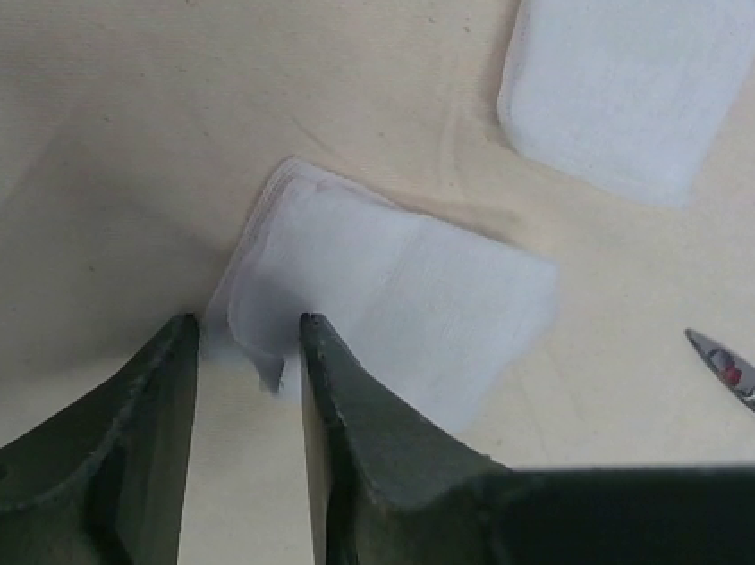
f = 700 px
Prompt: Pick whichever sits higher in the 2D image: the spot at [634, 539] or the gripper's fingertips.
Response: the gripper's fingertips

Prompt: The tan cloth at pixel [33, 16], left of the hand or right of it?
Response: left

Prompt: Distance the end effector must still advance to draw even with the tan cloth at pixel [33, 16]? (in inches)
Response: 0.8 in

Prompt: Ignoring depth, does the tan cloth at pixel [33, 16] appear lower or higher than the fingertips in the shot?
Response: higher

